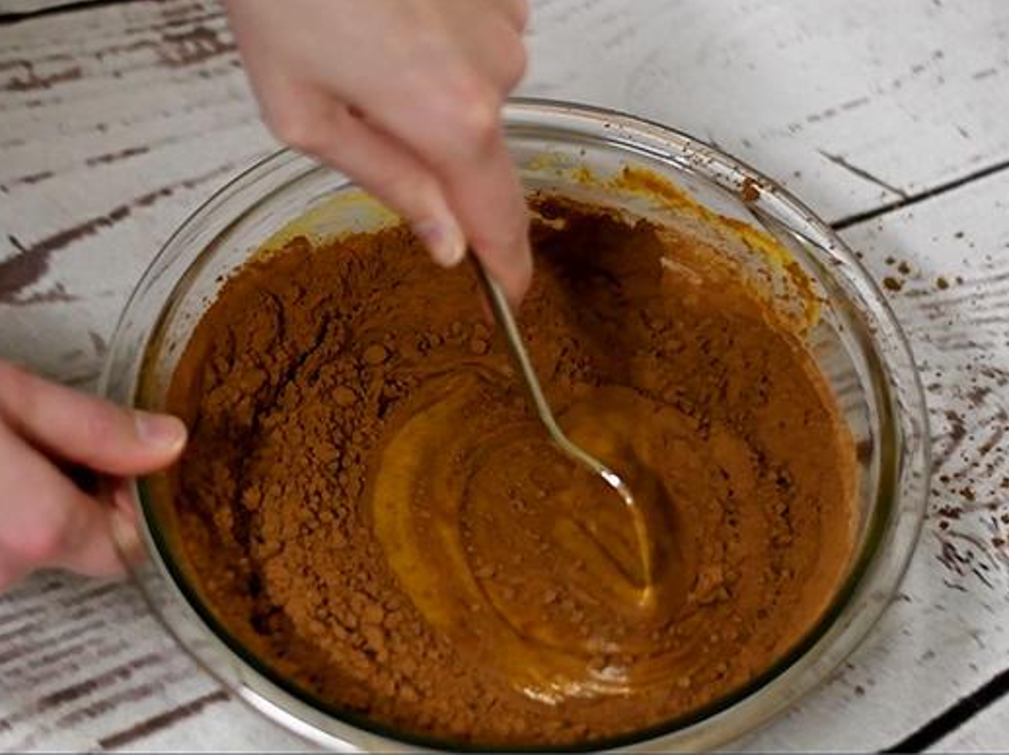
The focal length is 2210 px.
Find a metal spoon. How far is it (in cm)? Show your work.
Position in the image: (552, 421)
Edges: (470, 253), (649, 600)
Apparent size = sqrt((649 - 470)**2 + (600 - 253)**2) = 390 px
Actual size ~ 10.0 cm
Depth = focal length * actual size / apparent size = 2210 * 10.0 / 390 = 56.7 cm
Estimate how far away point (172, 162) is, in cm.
67.5
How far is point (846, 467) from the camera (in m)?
0.593
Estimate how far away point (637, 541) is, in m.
0.591
